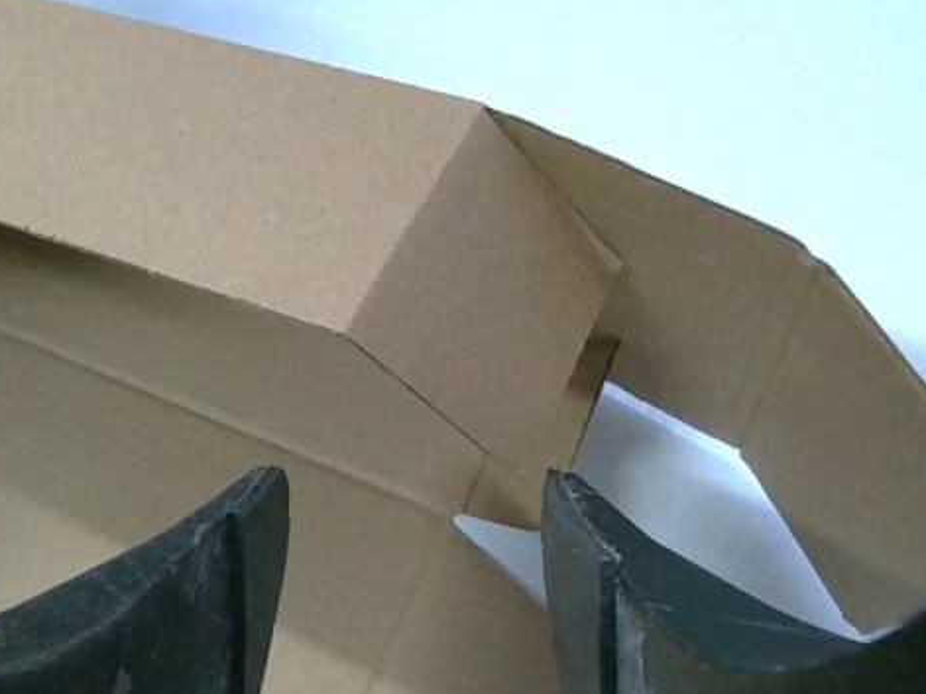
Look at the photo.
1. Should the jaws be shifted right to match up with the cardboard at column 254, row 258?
no
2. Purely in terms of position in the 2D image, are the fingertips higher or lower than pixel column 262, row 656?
higher
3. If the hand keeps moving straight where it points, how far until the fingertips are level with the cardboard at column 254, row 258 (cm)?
roughly 1.7 cm
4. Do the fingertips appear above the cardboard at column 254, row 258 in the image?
no
